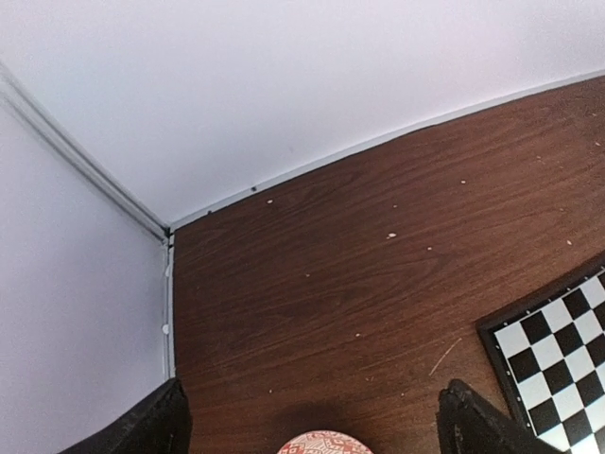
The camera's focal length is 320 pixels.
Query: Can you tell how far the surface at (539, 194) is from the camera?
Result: 37.6 centimeters
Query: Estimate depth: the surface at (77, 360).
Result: 31.3 centimeters
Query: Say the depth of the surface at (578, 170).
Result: 36.9 centimeters
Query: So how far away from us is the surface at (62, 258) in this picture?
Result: 35.6 centimeters
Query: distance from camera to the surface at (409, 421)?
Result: 29.8 centimeters
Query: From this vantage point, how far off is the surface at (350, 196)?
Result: 48.0 centimeters
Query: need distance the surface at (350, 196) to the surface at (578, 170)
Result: 37.5 centimeters
